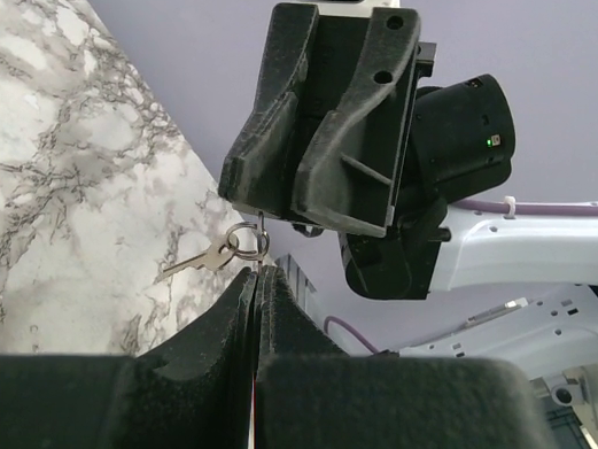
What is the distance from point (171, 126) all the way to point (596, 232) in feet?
1.549

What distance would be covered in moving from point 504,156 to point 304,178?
0.200m

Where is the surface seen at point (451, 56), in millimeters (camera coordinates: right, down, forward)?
(191, -210, 568)

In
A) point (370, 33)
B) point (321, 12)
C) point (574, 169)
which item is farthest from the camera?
point (574, 169)

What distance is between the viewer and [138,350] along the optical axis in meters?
0.350

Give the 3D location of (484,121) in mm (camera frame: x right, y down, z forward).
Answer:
(112, -62, 275)

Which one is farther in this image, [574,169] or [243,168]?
[574,169]

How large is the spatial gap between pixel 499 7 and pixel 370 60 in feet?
1.491

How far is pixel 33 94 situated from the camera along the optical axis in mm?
363

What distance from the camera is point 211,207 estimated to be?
0.584 m

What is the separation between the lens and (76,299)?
31.5 centimetres

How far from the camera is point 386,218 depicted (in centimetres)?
19.0

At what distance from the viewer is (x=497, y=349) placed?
420 mm

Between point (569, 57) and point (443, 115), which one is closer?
point (443, 115)

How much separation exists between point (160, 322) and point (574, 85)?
572mm

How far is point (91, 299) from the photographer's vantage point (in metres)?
0.328

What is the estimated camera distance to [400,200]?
303 millimetres

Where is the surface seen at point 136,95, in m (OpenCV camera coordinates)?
(-0.194, -0.153, 0.524)

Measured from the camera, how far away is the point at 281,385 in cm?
3.3

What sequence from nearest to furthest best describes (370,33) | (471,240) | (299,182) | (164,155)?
(299,182), (370,33), (471,240), (164,155)

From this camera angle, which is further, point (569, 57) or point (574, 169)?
point (574, 169)

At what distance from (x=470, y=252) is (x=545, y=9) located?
15.12 inches
